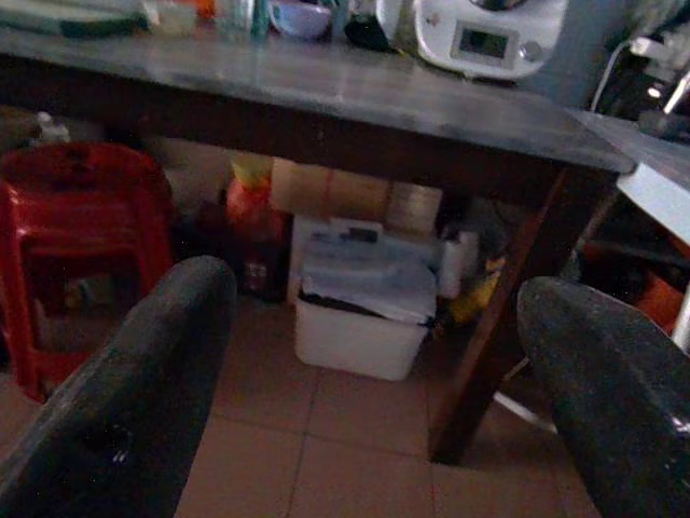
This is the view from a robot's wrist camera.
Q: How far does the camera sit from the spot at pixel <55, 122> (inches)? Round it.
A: 44 in
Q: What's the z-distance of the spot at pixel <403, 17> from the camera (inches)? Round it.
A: 40 in
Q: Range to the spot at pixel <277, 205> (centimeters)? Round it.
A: 114 cm
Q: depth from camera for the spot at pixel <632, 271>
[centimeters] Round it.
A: 101 cm
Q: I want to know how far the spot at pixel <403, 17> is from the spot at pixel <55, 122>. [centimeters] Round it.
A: 91 cm
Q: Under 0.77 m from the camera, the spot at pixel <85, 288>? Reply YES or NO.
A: NO
